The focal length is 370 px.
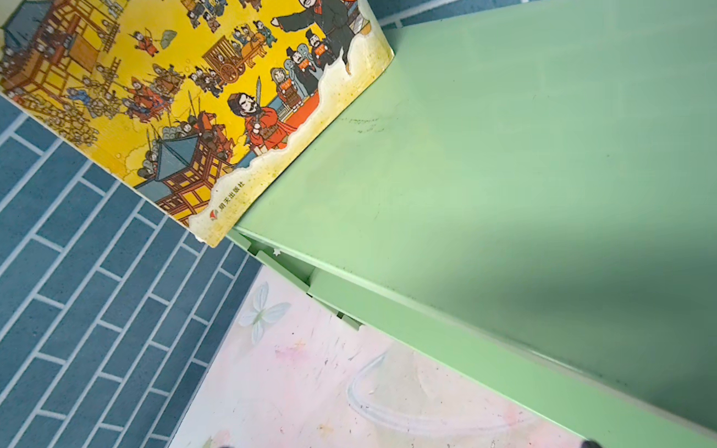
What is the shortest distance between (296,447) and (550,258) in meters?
0.46

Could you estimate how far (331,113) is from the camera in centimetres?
28.8

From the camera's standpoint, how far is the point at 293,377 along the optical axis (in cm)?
54.5

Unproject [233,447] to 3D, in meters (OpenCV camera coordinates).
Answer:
(-0.177, 0.303, 0.540)

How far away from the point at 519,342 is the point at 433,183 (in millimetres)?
92

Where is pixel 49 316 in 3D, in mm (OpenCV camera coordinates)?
(-420, 122, 555)

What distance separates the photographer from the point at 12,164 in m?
0.53

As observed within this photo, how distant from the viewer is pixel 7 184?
1.723ft

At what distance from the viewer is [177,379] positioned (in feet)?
2.24

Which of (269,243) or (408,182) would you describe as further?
(269,243)

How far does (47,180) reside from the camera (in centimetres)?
55.3

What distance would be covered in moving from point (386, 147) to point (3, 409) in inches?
24.35

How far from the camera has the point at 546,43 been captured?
207 mm

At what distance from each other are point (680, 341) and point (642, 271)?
24 mm

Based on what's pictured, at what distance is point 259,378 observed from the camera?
0.58 meters

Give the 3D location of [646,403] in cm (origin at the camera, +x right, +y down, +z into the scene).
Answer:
(8.3, 4.8, 9.5)

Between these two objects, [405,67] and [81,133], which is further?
[405,67]

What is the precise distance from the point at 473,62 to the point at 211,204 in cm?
19.4

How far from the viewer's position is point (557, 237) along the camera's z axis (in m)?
0.14

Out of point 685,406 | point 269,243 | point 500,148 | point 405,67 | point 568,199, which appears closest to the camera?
point 685,406

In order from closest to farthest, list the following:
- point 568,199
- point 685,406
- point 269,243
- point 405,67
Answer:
point 685,406, point 568,199, point 269,243, point 405,67

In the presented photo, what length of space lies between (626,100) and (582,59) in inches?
1.59

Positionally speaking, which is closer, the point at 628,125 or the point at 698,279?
the point at 698,279
